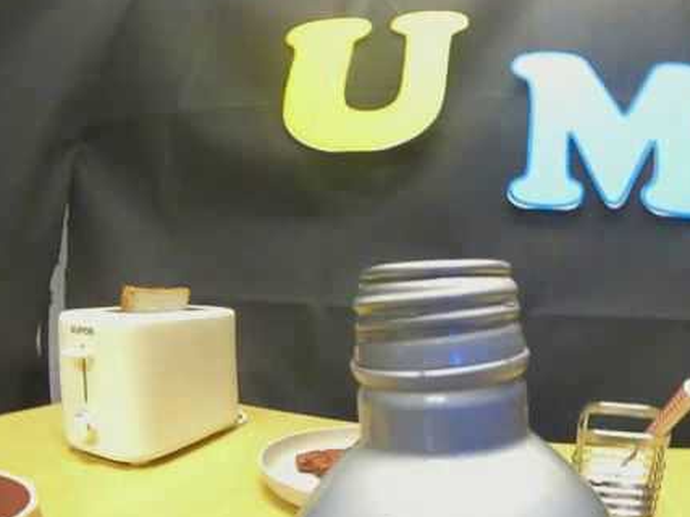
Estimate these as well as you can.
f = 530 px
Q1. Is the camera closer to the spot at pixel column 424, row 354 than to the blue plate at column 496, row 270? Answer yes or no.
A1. I can't find the blue plate in this picture.

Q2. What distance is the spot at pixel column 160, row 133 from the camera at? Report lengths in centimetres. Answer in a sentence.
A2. The spot at pixel column 160, row 133 lies at roughly 94.4cm from the camera.

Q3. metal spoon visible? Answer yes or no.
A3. No.

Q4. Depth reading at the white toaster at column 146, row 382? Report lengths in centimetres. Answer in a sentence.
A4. In camera coordinates, the white toaster at column 146, row 382 has a depth of 47.0cm.

